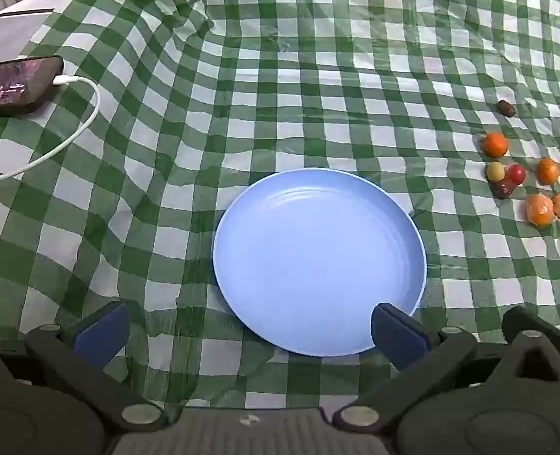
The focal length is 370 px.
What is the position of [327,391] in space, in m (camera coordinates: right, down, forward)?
(0.042, 0.137, 0.288)

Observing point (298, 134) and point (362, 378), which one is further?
point (298, 134)

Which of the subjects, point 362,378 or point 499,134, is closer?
point 362,378

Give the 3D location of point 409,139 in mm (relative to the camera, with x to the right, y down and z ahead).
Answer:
(172, -114, 457)

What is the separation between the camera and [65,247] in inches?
9.30

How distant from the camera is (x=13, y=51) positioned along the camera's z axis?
0.944 feet

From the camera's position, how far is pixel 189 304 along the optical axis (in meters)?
0.31

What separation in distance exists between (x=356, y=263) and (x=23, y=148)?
0.31 metres

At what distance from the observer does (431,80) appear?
0.53 m

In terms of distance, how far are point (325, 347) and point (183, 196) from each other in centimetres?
21.1

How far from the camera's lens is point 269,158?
0.43 metres

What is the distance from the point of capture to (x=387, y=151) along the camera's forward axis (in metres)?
0.44

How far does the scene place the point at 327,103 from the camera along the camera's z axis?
48.8 centimetres

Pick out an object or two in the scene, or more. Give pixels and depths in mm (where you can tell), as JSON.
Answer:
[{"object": "empty light blue plate", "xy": [319, 260], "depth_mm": 352}, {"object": "white charging cable", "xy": [29, 162]}]

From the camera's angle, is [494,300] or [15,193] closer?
[15,193]

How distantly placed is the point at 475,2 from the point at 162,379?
28.18 inches

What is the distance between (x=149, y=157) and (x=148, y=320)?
6.73 inches

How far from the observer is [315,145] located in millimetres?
446
